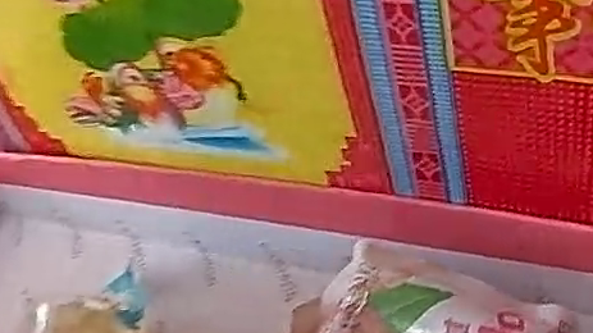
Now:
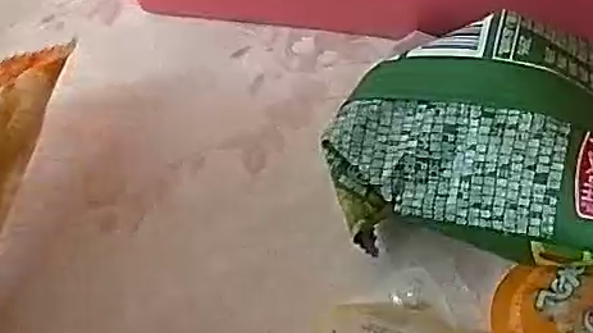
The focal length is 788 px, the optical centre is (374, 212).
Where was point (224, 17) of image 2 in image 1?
out of view
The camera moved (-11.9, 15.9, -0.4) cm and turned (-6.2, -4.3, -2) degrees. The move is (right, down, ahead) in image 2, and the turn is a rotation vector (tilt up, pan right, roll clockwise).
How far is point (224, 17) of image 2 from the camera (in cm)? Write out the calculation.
Same point in image 1: out of view, so can't triangulate
Depth ≈ 20.2 cm
